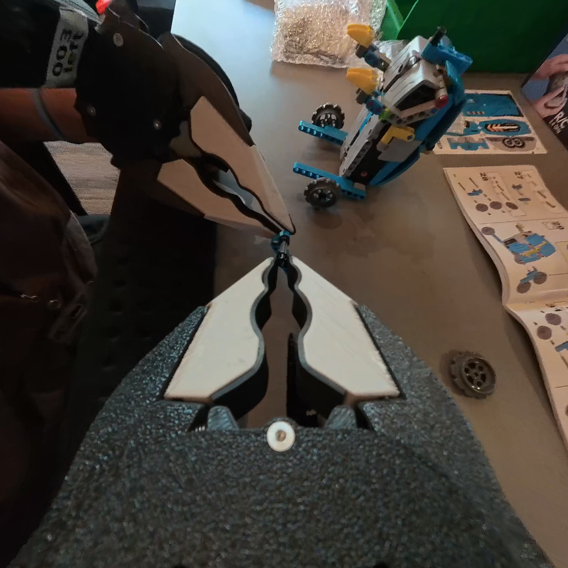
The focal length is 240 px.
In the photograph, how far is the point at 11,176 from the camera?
217 mm

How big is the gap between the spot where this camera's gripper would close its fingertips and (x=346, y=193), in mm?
162

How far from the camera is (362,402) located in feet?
0.206

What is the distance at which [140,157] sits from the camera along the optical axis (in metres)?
0.164

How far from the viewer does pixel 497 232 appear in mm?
266

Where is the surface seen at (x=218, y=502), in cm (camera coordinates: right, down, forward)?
(-1.2, 3.9, 4.2)

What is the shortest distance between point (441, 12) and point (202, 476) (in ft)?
1.691

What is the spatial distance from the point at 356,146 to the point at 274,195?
135 mm

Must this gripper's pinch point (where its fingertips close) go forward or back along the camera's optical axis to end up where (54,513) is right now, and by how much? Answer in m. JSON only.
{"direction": "back", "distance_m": 0.108}

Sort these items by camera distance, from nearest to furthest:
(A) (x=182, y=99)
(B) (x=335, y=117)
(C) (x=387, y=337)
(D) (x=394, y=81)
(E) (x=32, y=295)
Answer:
(C) (x=387, y=337), (A) (x=182, y=99), (D) (x=394, y=81), (E) (x=32, y=295), (B) (x=335, y=117)

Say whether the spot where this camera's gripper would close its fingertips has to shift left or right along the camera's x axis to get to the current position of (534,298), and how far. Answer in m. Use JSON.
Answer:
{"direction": "right", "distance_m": 0.262}

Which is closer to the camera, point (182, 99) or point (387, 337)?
point (387, 337)

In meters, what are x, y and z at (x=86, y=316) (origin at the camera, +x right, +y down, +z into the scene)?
(-0.161, 0.026, 0.194)

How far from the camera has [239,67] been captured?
35.0 cm

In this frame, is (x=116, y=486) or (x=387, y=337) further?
(x=387, y=337)

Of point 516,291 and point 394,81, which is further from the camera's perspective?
point 516,291

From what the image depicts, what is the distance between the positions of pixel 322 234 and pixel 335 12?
13.55 inches

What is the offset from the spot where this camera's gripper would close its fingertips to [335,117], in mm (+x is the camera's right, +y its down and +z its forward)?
(65, -190, 143)

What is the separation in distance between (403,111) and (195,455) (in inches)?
10.15

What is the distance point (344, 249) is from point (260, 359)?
8.20 inches

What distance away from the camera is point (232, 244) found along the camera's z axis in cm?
25.1

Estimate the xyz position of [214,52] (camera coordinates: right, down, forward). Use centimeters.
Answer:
(-10.3, -34.6, 35.7)

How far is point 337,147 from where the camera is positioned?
1.017 feet

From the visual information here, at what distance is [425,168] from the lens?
30.9 centimetres

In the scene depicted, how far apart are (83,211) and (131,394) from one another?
0.545 metres

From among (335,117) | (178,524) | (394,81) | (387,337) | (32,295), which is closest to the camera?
(178,524)

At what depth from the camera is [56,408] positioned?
235mm
